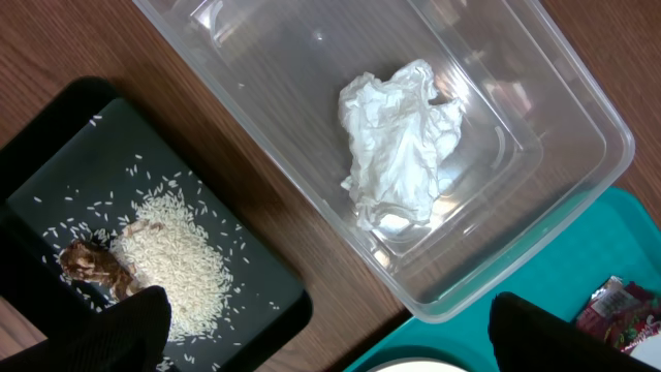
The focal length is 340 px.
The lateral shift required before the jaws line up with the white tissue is 2 inches to the right.
